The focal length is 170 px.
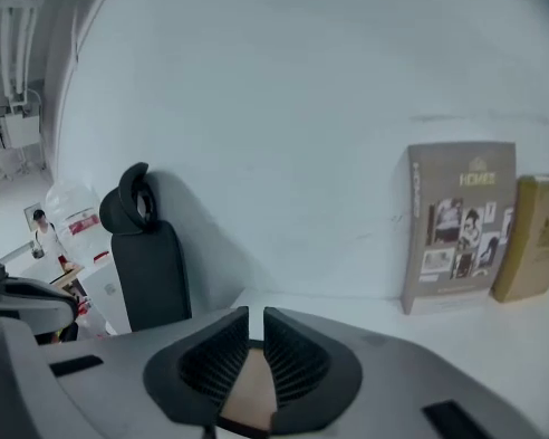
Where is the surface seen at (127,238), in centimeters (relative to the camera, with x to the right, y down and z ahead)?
(-44.2, 5.3, 40.0)

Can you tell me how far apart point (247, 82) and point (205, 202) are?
265 millimetres

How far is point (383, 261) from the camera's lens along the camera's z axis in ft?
0.910

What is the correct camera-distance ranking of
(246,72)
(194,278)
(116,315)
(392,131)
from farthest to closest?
(116,315) > (194,278) > (246,72) > (392,131)

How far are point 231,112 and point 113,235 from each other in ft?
1.963

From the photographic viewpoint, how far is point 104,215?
0.406 meters

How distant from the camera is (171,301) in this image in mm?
307

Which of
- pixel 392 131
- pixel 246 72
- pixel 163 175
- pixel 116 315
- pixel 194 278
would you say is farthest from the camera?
pixel 116 315

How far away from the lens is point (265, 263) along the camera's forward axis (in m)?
0.377

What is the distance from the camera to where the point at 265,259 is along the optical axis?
373 mm

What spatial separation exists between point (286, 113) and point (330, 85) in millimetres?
81

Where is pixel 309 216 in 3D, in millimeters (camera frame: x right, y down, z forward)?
(63, -6, 301)

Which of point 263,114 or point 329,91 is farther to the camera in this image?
point 263,114

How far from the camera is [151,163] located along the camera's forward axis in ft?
1.314

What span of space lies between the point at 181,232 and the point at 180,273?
8.03 inches

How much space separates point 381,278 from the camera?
0.289 metres

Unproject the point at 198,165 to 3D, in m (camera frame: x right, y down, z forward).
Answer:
(-0.169, -0.122, 0.347)

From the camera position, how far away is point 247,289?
1.404ft

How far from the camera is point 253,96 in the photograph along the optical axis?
0.255m

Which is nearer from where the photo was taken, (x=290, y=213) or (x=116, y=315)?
(x=290, y=213)

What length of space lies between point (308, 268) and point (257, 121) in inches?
11.67

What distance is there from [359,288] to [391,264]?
0.080m

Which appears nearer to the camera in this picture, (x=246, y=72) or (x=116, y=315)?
(x=246, y=72)
